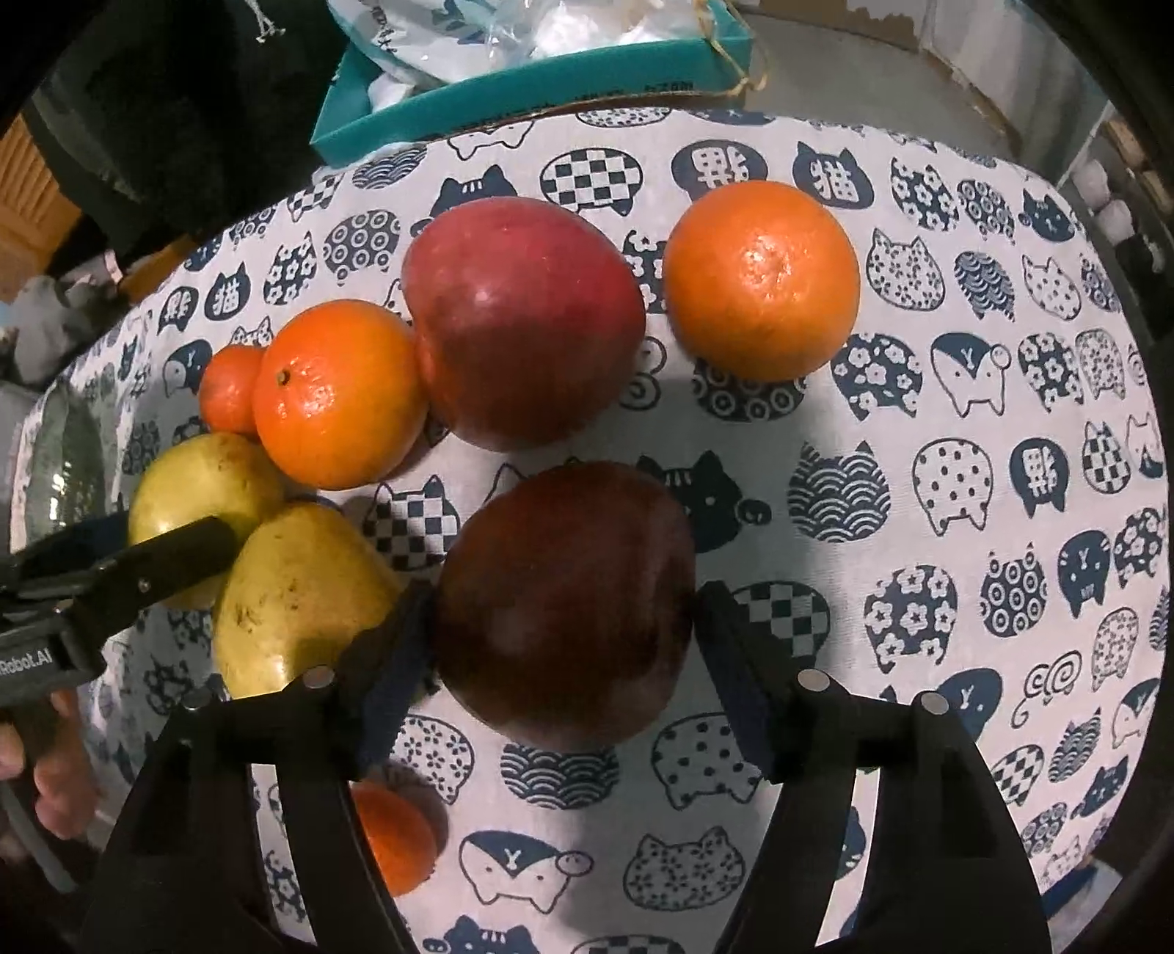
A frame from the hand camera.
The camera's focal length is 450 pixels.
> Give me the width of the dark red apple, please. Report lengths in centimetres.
about 6.1 cm
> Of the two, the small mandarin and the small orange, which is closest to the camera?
the small orange
